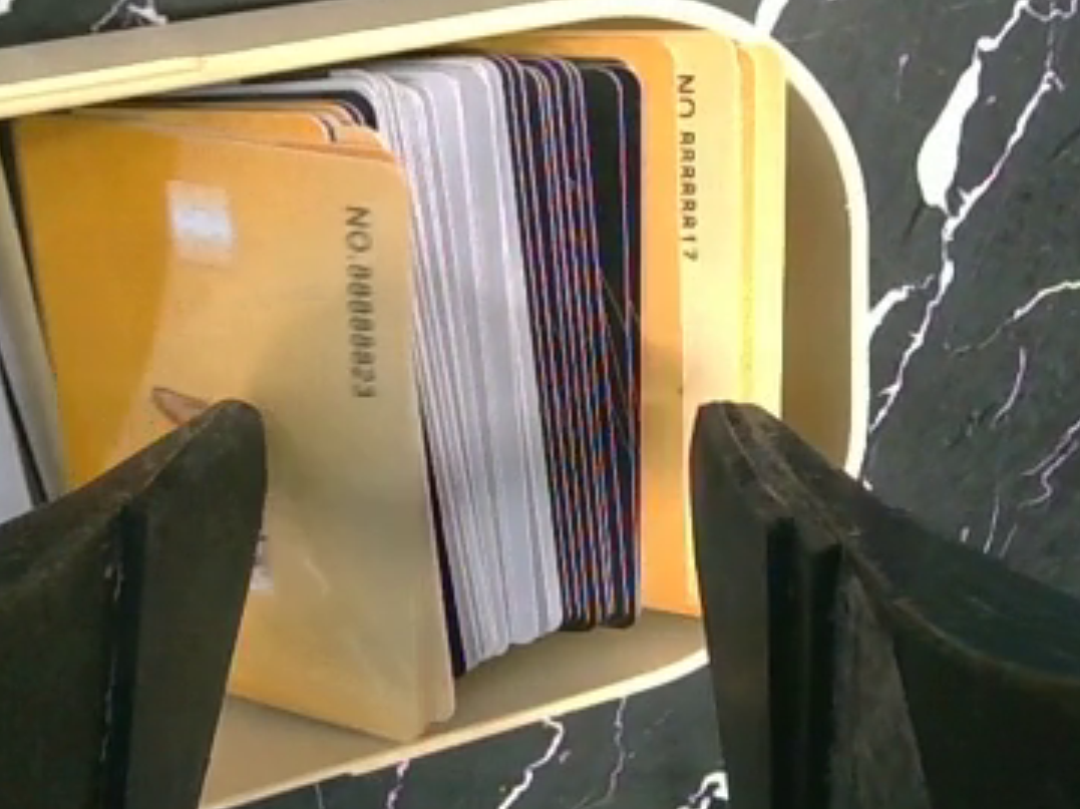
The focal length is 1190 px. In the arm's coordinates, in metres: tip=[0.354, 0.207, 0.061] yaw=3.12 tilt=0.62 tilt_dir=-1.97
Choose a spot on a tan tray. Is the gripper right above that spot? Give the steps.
Tan tray: pixel (576, 669)
Where the gripper would land: (469, 408)
Error right in the picture ~ 0.016 m
Error up in the picture ~ -0.044 m
Picture right, in the arm's axes = (cos(yaw), sin(yaw)) = (cos(3.12), sin(3.12)) = (-1.000, 0.022)
Picture up, in the arm's axes = (-sin(yaw), cos(yaw)) = (-0.022, -1.000)
Move = error right * picture right + error up * picture up = 0.016 * (-1.000, 0.022) + (-0.044) * (-0.022, -1.000) = (-0.015, 0.044) m
Goal = tip + move = (0.354, 0.207) + (-0.015, 0.044) = (0.339, 0.251) m
Length of the move = sqrt((-0.015)**2 + 0.044**2) = 0.046 m
Lined up (within 0.02 m)? 0.046 >= 0.02, so no
